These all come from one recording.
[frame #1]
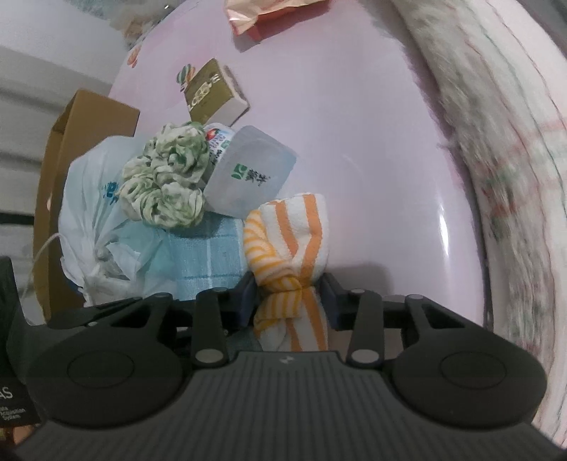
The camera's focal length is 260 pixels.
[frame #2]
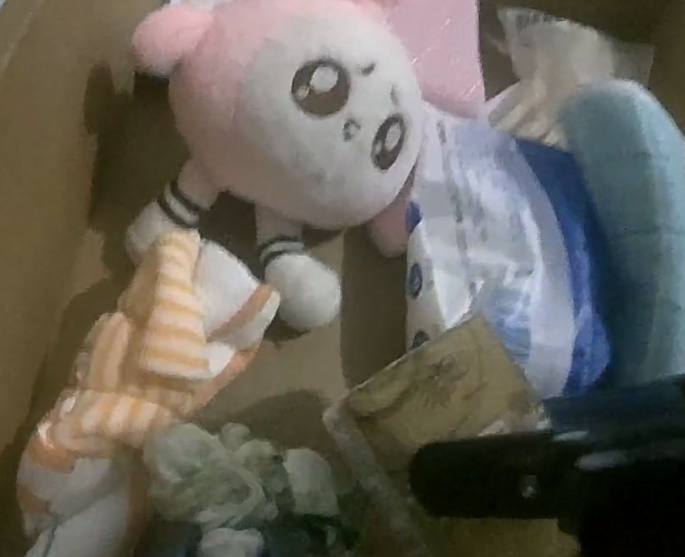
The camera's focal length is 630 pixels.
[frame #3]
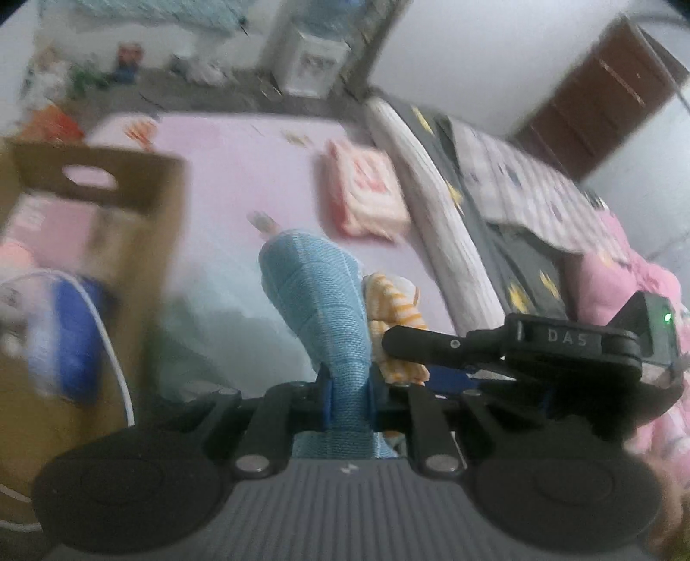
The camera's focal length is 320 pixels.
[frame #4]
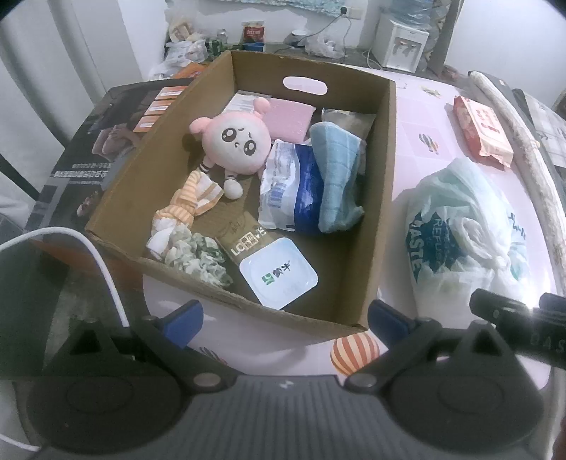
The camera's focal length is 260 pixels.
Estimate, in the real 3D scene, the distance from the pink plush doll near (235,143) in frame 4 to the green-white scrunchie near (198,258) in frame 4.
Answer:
154 millimeters.
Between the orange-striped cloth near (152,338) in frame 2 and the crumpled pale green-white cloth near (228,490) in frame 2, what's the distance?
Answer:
58 millimeters.
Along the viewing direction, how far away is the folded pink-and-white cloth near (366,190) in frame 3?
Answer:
478 millimeters.
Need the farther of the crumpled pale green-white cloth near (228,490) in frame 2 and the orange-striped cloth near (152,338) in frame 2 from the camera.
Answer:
The orange-striped cloth.
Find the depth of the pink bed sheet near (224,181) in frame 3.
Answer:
442 millimeters.
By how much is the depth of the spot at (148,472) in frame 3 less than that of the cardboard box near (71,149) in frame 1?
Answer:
209 millimeters.
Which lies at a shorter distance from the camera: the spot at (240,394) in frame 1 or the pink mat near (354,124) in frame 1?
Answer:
The spot at (240,394) in frame 1.
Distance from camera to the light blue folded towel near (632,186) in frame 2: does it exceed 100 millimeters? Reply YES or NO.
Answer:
YES.
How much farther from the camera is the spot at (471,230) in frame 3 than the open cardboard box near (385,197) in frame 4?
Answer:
280 millimeters.
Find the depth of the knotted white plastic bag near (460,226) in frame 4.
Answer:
249 millimeters.
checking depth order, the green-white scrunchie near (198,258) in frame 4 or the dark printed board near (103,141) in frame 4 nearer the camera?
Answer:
The green-white scrunchie.
